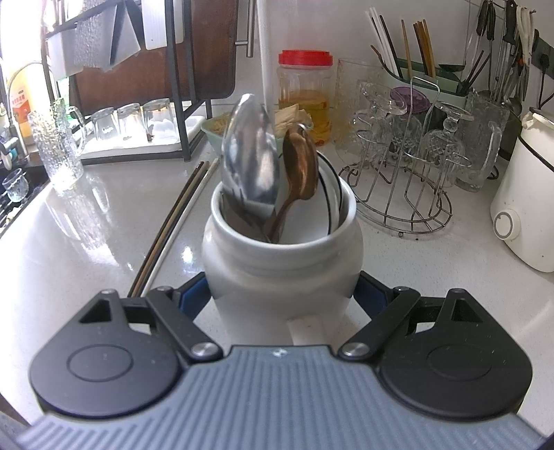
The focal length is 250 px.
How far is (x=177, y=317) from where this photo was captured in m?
0.068

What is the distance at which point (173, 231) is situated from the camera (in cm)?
27.2

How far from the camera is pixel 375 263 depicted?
9.65 inches

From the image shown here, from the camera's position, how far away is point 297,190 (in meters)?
0.096

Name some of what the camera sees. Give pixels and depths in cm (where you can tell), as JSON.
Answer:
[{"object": "dish rack", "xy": [177, 101], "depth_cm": 33.8}, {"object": "steel ladle", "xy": [251, 159], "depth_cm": 9.0}, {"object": "countertop", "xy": [87, 235], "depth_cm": 26.4}, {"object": "white jar", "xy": [282, 249]}, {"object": "wire glass rack", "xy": [405, 173]}, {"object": "brown spoon", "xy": [300, 166], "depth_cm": 9.6}]

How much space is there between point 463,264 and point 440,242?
4.1 centimetres

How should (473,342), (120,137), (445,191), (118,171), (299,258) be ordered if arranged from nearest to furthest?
(473,342)
(299,258)
(445,191)
(118,171)
(120,137)

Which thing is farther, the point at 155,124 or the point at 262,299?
the point at 155,124

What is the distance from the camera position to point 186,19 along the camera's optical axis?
310 millimetres

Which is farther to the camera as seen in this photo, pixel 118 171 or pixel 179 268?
pixel 118 171

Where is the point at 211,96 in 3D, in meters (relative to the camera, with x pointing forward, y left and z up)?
(0.411, 0.121, 0.207)

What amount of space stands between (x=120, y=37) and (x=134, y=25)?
0.109ft

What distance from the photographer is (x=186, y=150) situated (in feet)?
1.284

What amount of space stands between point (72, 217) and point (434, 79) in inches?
24.51

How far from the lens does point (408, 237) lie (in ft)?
0.898

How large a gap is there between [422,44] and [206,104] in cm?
43.4

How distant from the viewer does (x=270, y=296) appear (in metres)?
0.081

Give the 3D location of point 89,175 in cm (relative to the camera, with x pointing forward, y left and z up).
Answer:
(38.0, 35.7, 7.0)
